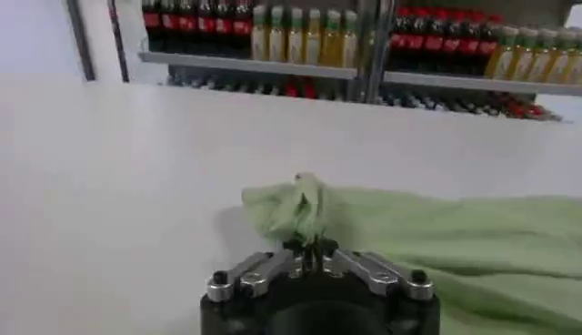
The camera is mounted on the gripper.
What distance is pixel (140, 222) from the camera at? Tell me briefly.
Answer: Approximately 26.2 cm.
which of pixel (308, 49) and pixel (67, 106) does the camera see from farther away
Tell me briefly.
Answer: Farther: pixel (308, 49)
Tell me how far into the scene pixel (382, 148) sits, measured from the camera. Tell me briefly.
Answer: About 42.1 cm.
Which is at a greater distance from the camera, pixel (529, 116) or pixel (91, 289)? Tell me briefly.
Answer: That would be pixel (529, 116).
